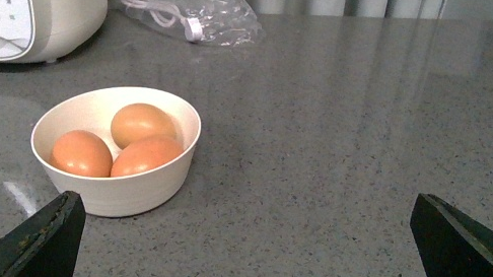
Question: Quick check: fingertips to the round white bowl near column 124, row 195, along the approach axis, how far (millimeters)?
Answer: about 118 mm

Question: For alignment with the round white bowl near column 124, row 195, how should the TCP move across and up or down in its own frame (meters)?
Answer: left by 0.061 m / down by 0.102 m

